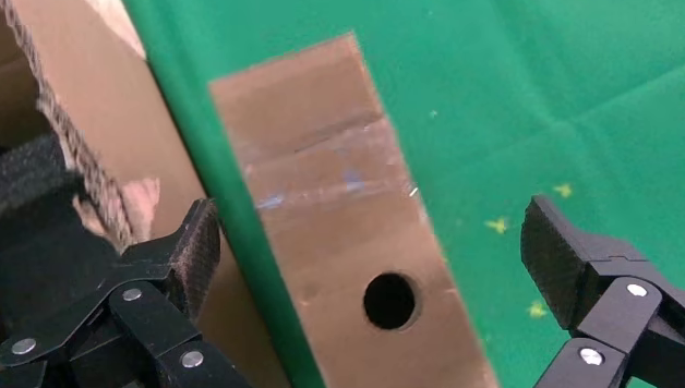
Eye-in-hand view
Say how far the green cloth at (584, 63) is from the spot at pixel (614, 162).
0.09 metres

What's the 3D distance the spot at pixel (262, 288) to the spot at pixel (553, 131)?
0.28 metres

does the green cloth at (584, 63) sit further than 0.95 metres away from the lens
no

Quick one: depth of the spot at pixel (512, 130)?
0.40 metres

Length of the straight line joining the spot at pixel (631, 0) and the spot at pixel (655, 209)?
0.18 metres

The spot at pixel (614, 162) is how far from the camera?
0.41 metres

